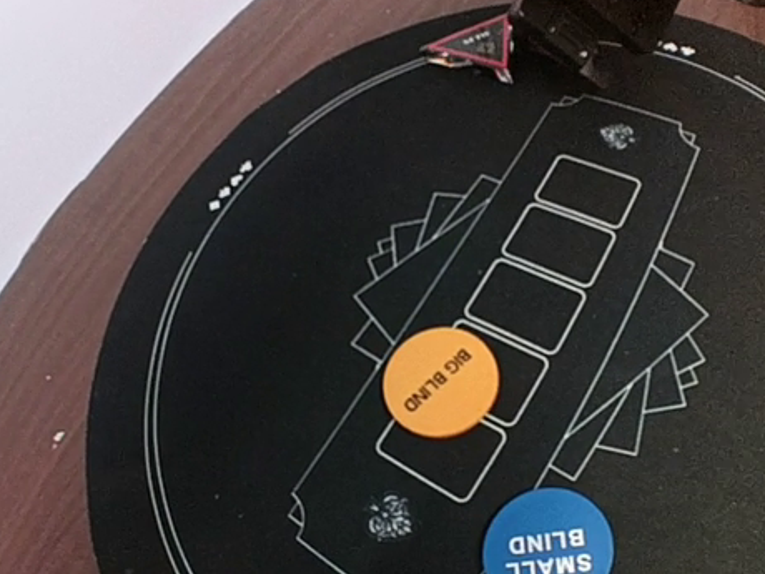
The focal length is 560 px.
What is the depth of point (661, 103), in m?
0.265
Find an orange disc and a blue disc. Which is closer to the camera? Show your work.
Orange disc: pixel (441, 376), depth ≈ 23.2 cm
Blue disc: pixel (547, 543), depth ≈ 18.9 cm
Comparison: 18.9 < 23.2
Closer: blue disc
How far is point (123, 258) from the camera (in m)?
0.349
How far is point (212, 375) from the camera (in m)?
0.276
